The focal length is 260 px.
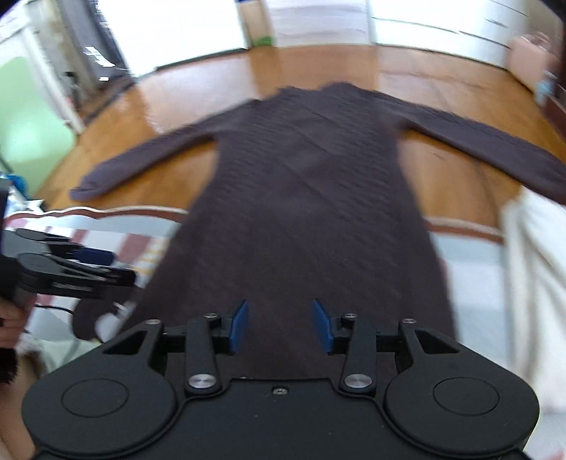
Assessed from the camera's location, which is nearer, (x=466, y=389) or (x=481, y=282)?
(x=466, y=389)

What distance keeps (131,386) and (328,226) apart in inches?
11.45

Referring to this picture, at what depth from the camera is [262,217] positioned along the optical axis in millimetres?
350

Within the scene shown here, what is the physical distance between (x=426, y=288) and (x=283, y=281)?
158mm

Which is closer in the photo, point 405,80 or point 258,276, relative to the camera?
point 258,276

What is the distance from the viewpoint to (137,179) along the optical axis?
1.771ft

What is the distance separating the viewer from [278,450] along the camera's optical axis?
0.122ft

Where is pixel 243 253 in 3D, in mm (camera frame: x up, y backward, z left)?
(-11, -320, 38)

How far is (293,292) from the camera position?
27.9 centimetres

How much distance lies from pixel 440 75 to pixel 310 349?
0.969 m

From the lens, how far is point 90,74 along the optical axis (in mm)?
1504

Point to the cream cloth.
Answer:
(534,268)

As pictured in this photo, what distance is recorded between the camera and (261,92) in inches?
27.40

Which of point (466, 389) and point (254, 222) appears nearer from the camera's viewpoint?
point (466, 389)

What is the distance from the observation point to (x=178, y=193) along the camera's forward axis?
47.3 centimetres

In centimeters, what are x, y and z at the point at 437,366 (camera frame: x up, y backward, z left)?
(-3.3, -5.6, -4.4)

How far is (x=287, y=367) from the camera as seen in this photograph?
23.0 centimetres

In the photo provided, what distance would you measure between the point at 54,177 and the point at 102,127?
12.93 inches
